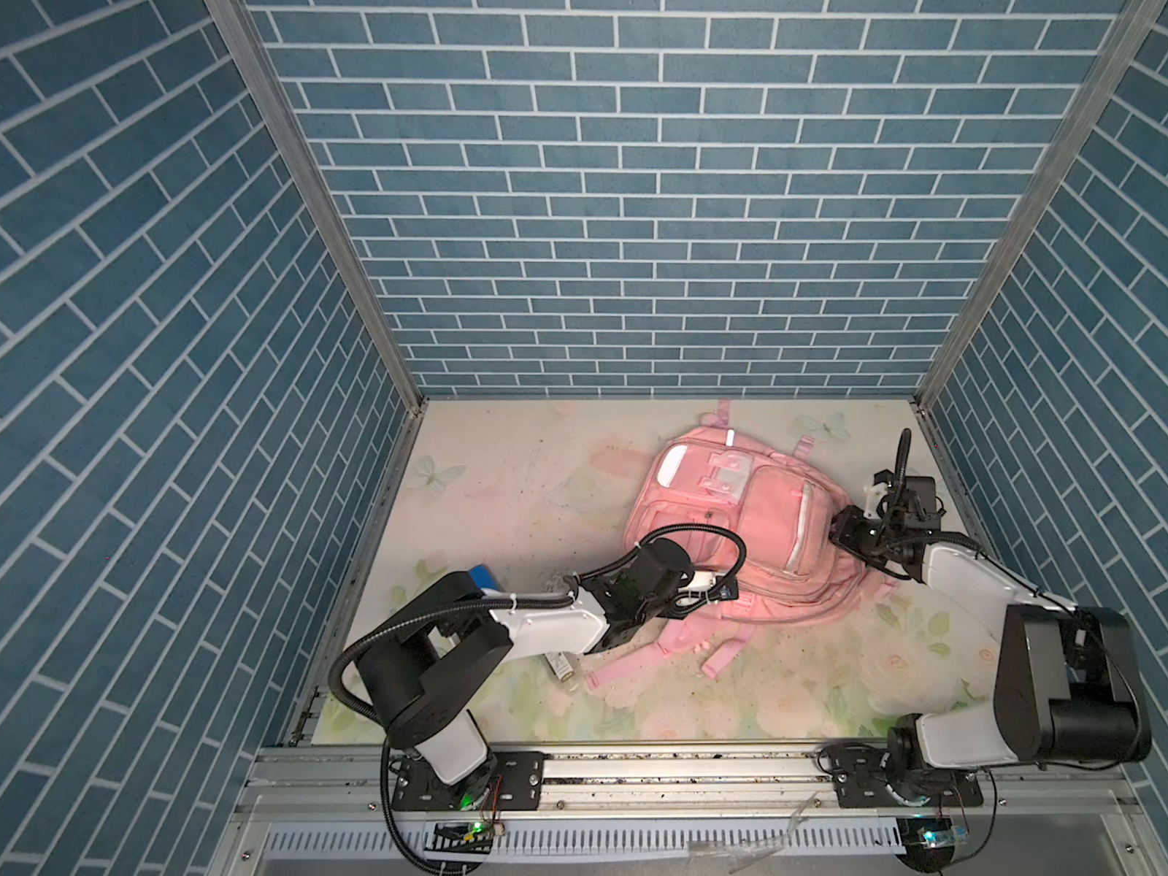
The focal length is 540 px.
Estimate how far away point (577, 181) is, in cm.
89.2
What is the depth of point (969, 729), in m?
0.562
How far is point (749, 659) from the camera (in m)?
0.865
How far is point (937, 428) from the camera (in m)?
1.251
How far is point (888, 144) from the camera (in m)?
0.851
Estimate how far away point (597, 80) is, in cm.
78.1
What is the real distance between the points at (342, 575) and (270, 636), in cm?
20.5
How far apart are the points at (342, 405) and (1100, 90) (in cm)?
131.4
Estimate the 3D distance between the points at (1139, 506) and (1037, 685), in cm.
45.2
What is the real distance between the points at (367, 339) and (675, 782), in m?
0.984
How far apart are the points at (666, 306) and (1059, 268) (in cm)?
66.5
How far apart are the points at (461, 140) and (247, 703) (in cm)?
88.6
